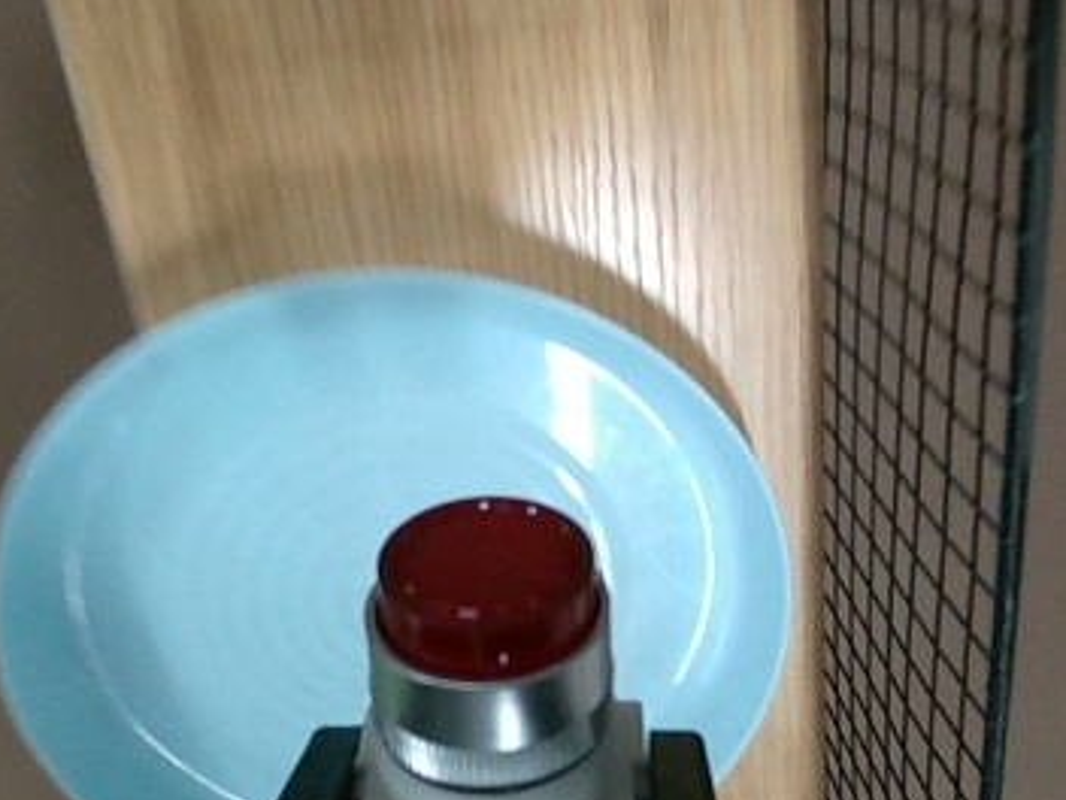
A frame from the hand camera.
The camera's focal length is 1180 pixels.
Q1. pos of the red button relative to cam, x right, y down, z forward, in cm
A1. (-0.9, 2.0, 11.9)

